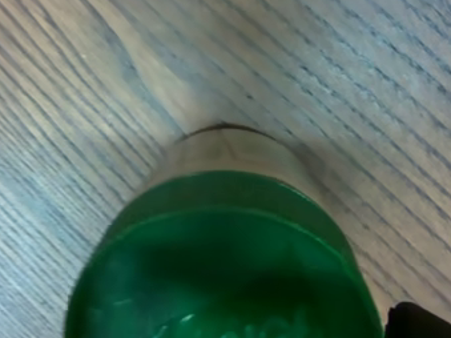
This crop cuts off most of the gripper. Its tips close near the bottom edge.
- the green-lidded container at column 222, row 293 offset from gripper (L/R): Right 0.6 centimetres.
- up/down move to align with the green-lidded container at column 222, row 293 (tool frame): Up 1.8 centimetres.
